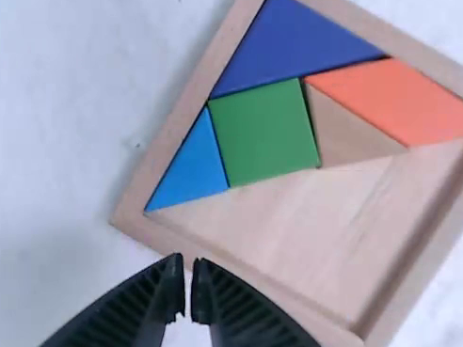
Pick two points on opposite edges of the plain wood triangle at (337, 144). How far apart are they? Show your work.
True size ≈ 2.4 cm
Opposite edges: (323, 166), (356, 116)
Apparent size = √((356 − 323)² + (166 − 116)²) = 60 px
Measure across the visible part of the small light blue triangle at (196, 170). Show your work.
True size ≈ 2.6 cm
Opposite edges: (174, 158), (227, 188)
Apparent size = √((227 − 174)² + (188 − 158)²) = 61 px
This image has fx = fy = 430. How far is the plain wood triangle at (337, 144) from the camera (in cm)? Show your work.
Depth = focal length × true size ÷ apparent size = 430 × 2.4 ÷ 60 = 17.2 cm
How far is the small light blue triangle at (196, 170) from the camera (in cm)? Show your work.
Depth = focal length × true size ÷ apparent size = 430 × 2.6 ÷ 61 = 18.3 cm
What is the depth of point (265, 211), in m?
0.182
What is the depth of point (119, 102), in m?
0.186
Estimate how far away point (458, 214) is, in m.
0.180
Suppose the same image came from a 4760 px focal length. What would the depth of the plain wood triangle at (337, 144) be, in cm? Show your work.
Depth = focal length × true size ÷ apparent size = 4760 × 2.4 ÷ 60 = 190.4 cm
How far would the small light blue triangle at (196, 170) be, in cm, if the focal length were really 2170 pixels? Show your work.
Depth = focal length × true size ÷ apparent size = 2170 × 2.6 ÷ 61 = 92.5 cm
